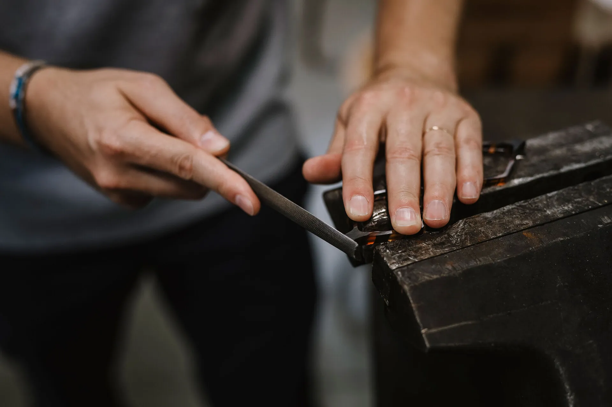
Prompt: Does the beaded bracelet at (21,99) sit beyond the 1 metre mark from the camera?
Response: No

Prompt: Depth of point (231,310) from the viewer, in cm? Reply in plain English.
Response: The distance from the camera to point (231,310) is 59.7 centimetres.

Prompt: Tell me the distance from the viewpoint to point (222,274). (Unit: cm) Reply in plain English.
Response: From the viewpoint of this photo, point (222,274) is 57.8 centimetres away.

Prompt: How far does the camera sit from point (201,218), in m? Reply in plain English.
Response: Point (201,218) has a depth from the camera of 0.558 metres.

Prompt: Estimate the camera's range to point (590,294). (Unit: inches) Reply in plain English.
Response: Measured from the camera, point (590,294) is 13.2 inches away.

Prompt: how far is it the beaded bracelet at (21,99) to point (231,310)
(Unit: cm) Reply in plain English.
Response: The 3D distance between the beaded bracelet at (21,99) and point (231,310) comes to 29.2 centimetres.

